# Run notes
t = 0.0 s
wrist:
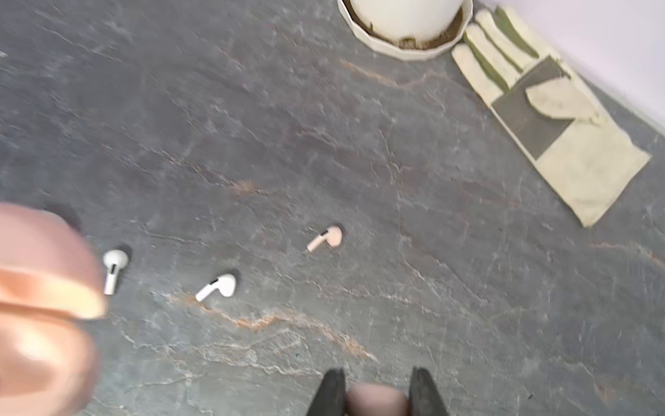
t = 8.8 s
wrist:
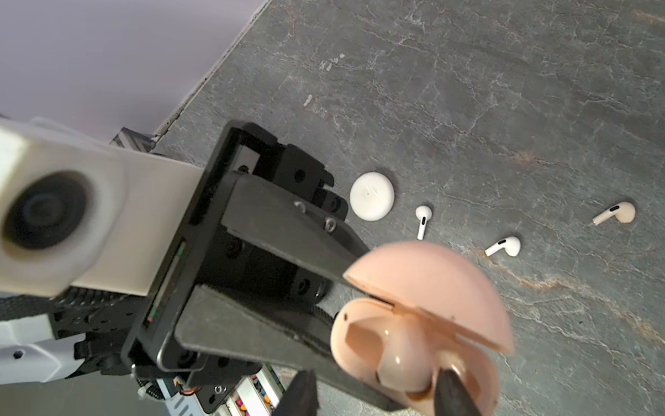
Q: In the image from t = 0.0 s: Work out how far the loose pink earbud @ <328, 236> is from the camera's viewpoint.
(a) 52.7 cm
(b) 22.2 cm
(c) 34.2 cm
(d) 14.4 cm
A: (c)
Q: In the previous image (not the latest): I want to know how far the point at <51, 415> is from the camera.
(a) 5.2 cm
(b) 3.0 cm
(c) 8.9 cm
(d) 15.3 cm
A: (c)
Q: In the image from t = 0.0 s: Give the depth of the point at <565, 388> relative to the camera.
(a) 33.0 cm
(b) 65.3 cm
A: (a)
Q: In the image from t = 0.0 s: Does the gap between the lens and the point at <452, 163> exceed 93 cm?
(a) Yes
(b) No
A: (b)
